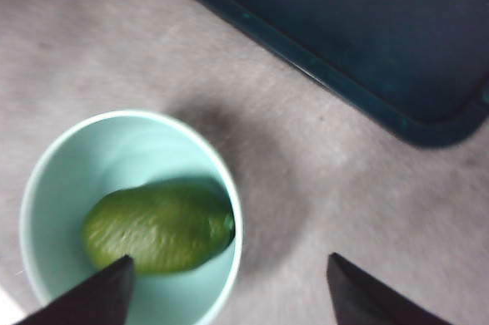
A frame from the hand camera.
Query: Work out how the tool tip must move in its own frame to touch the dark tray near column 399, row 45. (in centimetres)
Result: right by 9.1; up by 6.5; forward by 11.1
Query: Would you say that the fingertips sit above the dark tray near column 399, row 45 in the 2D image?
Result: No
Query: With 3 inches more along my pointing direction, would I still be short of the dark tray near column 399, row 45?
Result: Yes
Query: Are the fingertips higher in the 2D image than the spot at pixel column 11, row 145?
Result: No
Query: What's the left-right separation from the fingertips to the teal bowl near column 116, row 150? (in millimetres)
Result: left by 67
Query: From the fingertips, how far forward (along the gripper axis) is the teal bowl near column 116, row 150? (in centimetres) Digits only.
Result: 10.6
